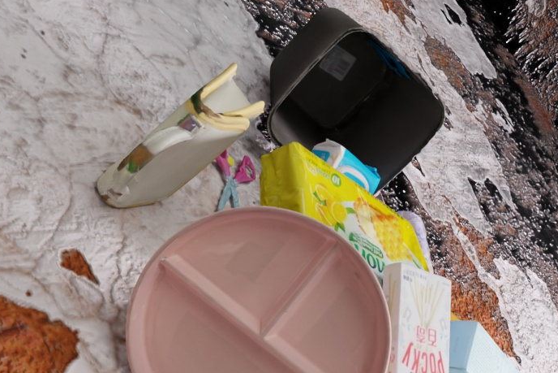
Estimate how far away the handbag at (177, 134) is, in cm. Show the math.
Endpoints: (111, 206), (243, 91)
True span ≈ 16.8 cm
Span in the image = √((243 - 111)² + (206 - 91)²) = 175 px
Focal length ≈ 740 px
Distance = focal length × true span / span in the image = 740 × 16.8 / 175 = 71.0 cm
